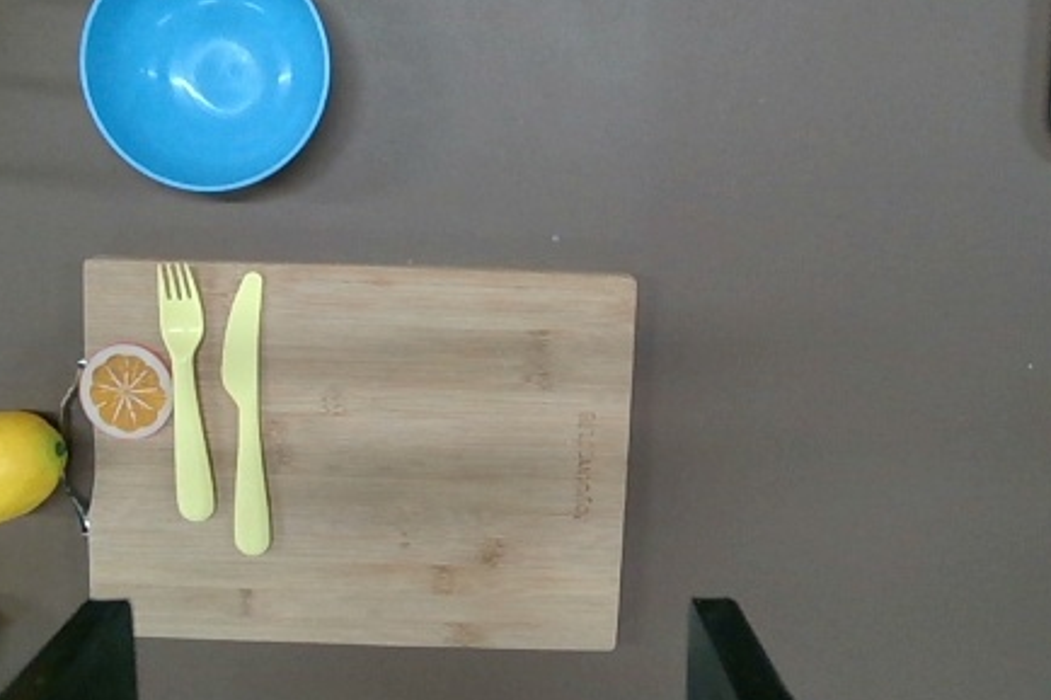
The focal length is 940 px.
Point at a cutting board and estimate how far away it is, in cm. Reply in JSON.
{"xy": [446, 410], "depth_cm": 56.8}
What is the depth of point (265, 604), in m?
0.581
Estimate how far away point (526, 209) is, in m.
0.565
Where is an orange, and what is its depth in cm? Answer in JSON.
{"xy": [122, 388], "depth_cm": 56.3}
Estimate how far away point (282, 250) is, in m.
0.567
